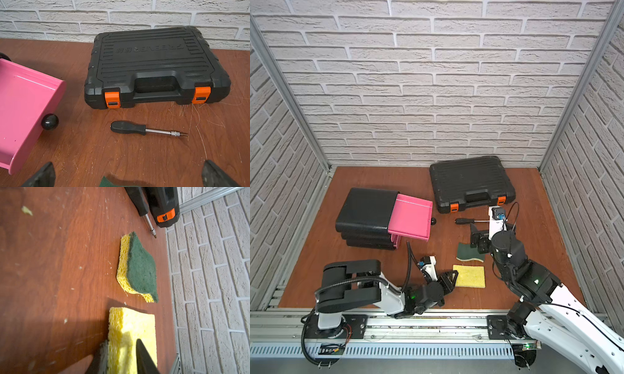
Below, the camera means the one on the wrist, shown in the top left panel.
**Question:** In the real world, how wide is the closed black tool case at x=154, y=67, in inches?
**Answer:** I'd say 14.0 in.

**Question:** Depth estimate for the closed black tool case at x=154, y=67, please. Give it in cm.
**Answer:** The depth is 41.1 cm.

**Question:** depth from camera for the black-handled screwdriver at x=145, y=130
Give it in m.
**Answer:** It's 0.368 m away.

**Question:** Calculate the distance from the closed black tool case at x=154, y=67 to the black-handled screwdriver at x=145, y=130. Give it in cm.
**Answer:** Around 15.4 cm.

